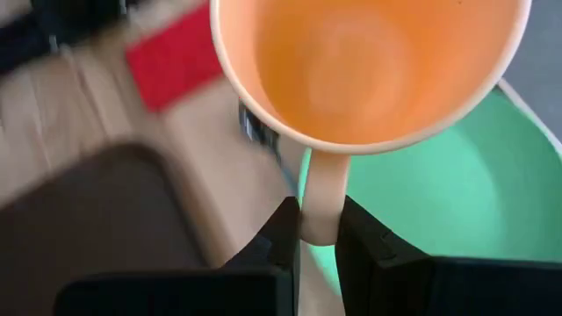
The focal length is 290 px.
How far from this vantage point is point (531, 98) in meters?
0.312

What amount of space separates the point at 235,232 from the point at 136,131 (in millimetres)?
185

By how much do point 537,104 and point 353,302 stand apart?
1.190 feet

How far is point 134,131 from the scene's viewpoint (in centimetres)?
36.2

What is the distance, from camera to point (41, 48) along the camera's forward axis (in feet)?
1.322

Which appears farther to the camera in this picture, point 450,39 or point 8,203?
point 8,203

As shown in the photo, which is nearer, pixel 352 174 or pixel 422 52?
pixel 422 52

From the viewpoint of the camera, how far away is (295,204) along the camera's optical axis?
95 mm

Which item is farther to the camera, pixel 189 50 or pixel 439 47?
pixel 189 50

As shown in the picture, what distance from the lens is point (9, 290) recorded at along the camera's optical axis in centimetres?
32.8

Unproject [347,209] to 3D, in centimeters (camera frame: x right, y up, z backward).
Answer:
(1.9, -1.5, -8.9)

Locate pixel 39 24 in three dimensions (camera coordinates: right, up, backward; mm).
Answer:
(-346, 189, -392)

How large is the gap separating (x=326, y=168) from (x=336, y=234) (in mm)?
21

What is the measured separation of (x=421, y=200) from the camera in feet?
0.987

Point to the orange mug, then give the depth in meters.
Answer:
(369, 65), 0.125 meters

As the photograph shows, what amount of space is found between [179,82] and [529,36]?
42.5 centimetres

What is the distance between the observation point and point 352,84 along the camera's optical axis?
0.127 meters

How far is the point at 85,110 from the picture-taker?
0.379 metres
